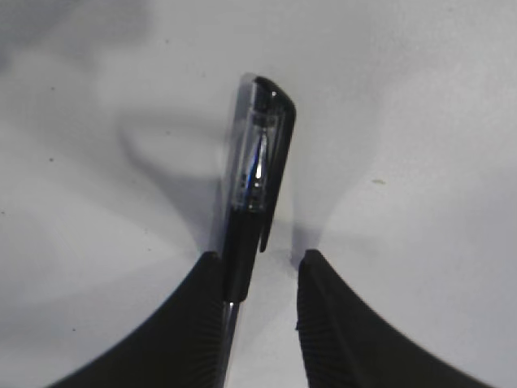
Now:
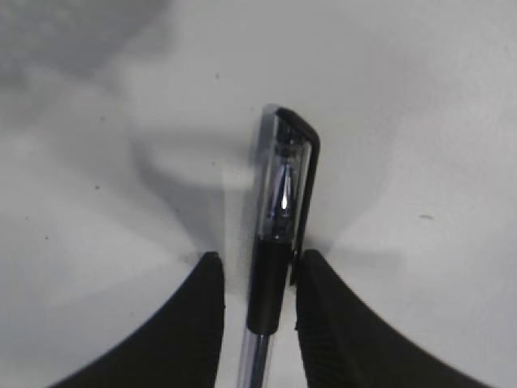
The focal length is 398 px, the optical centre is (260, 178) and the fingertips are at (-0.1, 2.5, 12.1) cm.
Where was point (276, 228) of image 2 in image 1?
[250, 197]
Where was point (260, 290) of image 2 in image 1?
[232, 258]
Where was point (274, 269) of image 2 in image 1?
[246, 238]
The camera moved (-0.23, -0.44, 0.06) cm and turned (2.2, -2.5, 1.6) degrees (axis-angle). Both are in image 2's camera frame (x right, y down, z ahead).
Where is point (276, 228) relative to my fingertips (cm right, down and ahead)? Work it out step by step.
Match in image 1: (250, 197)
Lens distortion: small
Without the rotation = (250, 197) rotated by (-2.2, 2.5, -1.6) degrees = (268, 212)
Parallax in y = 212 - 228 = -16 px
Pixels from centre = 212 - 178 = 34 px
Depth = (focal length × move down - pixels from centre × move ahead) / parallax = (398 × (-0.44) - 34 × 0.06) / (-16) = (-175.12 - 2.04) / (-16) = -177.16 / (-16) = 11.1 cm
Right of the camera = (x - centre x) × depth / focal length = (276 - 260) × 11.1 / 398 = 0.4 cm
Down from the camera = (y - centre y) × depth / focal length = (228 - 178) × 11.1 / 398 = 1.4 cm
From the fingertips = (right, down, depth) - fingertips = (0.4, 1.4, 11.1) - (-0.1, 2.5, 12.1) = (0.5, -1.1, -1.0) cm
Would the fingertips close on that exact spot? maybe
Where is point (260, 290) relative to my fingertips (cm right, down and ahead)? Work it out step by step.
Match in image 1: (232, 258)
Lens distortion: small
Without the rotation = (232, 258) rotated by (-2.2, 2.5, -1.6) degrees = (252, 274)
Parallax in y = 274 - 290 = -16 px
Pixels from centre = 274 - 178 = 96 px
Depth = (focal length × move down - pixels from centre × move ahead) / parallax = (398 × (-0.44) - 96 × 0.06) / (-16) = (-175.12 - 5.76) / (-16) = -180.88 / (-16) = 11.3 cm
Right of the camera = (x - centre x) × depth / focal length = (260 - 260) × 11.3 / 398 = 0.0 cm
Down from the camera = (y - centre y) × depth / focal length = (290 - 178) × 11.3 / 398 = 3.2 cm
From the fingertips = (right, down, depth) - fingertips = (0.0, 3.2, 11.3) - (-0.1, 2.5, 12.1) = (0.1, 0.7, -0.8) cm
Would the fingertips close on that exact spot? yes
